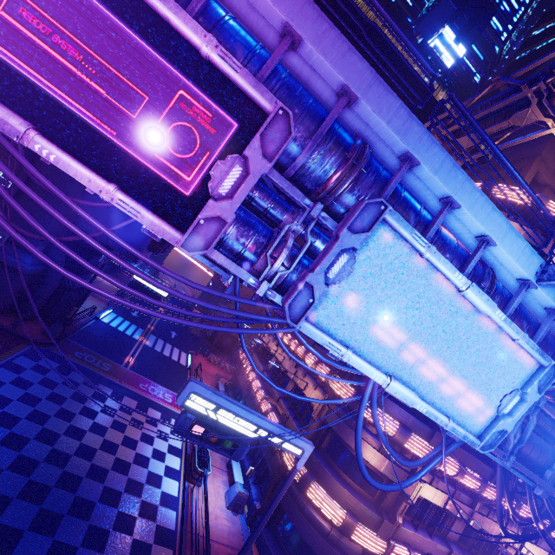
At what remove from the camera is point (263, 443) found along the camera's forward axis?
61.7 feet

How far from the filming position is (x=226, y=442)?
9.31 m

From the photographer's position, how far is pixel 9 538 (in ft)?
29.2

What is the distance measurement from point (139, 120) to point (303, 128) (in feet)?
10.0

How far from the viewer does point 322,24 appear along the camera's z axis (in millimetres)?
5289

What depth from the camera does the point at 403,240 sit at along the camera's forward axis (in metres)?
5.85

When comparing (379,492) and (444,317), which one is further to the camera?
(379,492)

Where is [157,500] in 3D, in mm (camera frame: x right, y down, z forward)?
(-5785, 10756, 13367)

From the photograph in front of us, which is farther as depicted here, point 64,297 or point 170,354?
point 170,354

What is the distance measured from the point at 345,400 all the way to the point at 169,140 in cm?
877

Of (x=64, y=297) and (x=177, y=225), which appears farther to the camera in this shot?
(x=64, y=297)

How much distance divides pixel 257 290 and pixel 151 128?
3.54 metres

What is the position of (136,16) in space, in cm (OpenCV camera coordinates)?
(-215, -398, 423)

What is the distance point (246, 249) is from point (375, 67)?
83179 mm

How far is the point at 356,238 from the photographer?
5.48 metres

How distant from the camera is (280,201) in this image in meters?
7.22

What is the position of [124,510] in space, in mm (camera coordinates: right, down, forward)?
(-6597, 10036, 11961)

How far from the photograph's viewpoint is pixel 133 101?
14.6 feet

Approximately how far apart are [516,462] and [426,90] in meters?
88.9

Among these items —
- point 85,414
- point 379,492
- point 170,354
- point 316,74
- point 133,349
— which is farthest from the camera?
point 170,354

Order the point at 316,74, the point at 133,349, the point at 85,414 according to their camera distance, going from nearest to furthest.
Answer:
1. the point at 316,74
2. the point at 85,414
3. the point at 133,349

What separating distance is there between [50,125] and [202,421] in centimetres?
848

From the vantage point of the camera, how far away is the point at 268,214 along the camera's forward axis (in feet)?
23.8
